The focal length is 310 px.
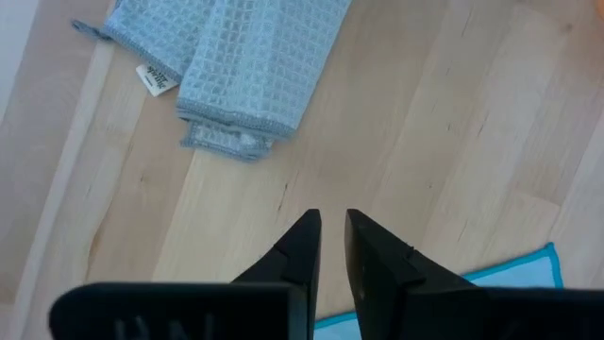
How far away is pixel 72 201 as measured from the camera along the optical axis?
229 mm

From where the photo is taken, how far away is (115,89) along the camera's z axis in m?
0.225

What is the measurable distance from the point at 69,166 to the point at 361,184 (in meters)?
0.221

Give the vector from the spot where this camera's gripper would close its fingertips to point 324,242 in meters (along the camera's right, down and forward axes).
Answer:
(0.005, 0.034, 0.126)

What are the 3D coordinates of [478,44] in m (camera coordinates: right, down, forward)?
(0.130, -0.097, 0.228)

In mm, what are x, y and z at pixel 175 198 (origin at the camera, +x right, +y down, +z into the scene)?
(-98, 19, 231)

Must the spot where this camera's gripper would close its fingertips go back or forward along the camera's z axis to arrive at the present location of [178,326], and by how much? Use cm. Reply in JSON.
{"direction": "back", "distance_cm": 7.4}

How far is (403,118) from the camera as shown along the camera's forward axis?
0.230m

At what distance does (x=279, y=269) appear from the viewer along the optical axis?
0.209ft

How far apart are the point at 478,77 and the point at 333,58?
111mm

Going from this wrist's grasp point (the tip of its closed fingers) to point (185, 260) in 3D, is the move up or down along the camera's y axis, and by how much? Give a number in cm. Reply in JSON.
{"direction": "down", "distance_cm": 4.7}

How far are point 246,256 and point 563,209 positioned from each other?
0.819 ft

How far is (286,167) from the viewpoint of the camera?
231 millimetres

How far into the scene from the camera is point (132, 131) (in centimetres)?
22.7

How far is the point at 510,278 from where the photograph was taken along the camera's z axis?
0.238 meters

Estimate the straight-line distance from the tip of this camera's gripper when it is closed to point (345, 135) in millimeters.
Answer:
132

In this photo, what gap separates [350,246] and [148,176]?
7.42 inches

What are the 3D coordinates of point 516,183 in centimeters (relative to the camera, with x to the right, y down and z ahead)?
(16.4, 0.8, 23.5)

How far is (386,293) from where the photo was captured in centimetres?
6.8

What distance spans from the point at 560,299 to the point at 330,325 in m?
0.228

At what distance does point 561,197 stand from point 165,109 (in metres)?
0.311

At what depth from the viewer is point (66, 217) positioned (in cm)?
23.0
